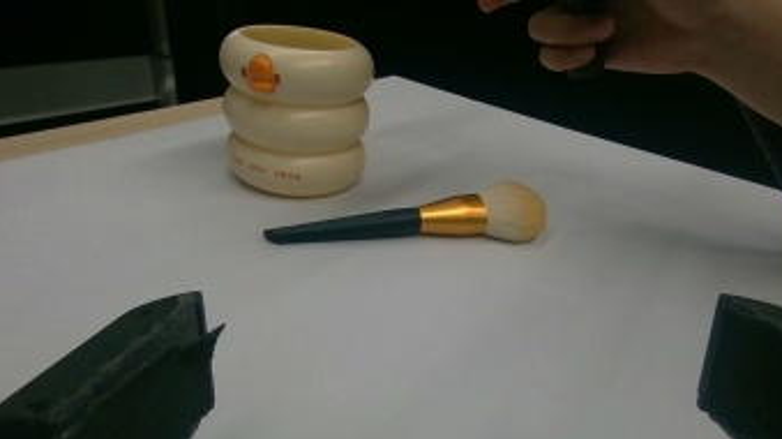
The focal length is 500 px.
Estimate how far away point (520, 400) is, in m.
0.228
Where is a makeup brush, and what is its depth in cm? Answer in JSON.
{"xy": [501, 213], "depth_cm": 33.6}
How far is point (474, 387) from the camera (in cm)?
23.1
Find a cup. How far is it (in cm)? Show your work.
Pixel: (296, 70)
Edges: (224, 110), (367, 110)
Size in the image = 367 − 224 = 143 px
Physical size ≈ 9.6 cm
Distance from the camera = focal length × physical size ÷ size in the image = 500 × 9.6 ÷ 143 = 33.6 cm
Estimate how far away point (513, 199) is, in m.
0.339
